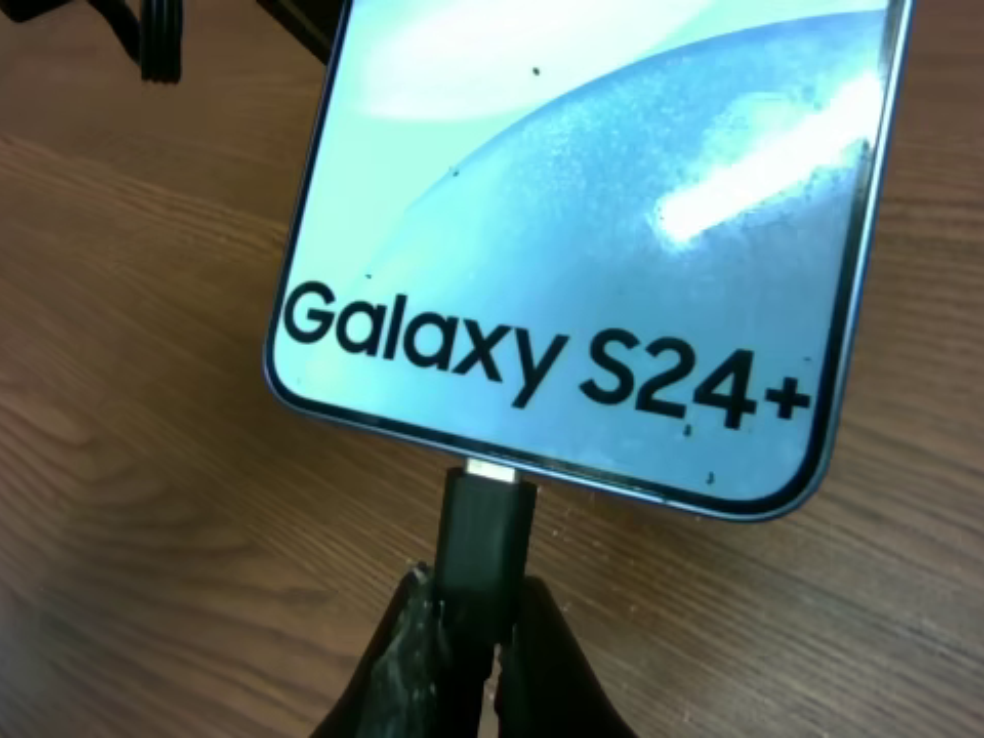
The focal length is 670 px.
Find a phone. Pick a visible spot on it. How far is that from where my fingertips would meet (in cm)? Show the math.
Where the fingertips would meet: pixel (494, 610), depth ≈ 9.5 cm
Phone: pixel (581, 236), depth ≈ 8.0 cm
Forward = object depth − fingertip depth = 8.0 − 9.5 = -1.5 cm
Right of the fingertips ≈ 1.0 cm
Down from the fingertips ≈ -5.0 cm
Distance = √(forward² + right² + down²) = √((-1.5)² + 1.0² + (-5.0)²) = 5.3 cm
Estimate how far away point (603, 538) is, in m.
0.263
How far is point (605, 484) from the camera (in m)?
0.075
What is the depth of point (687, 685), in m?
0.229
